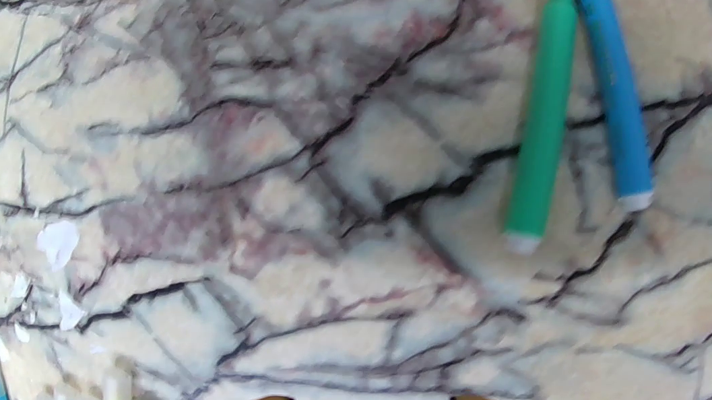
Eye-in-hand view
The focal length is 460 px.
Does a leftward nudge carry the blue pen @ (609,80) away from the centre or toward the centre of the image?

toward the centre

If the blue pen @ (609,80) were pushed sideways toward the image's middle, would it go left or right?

left

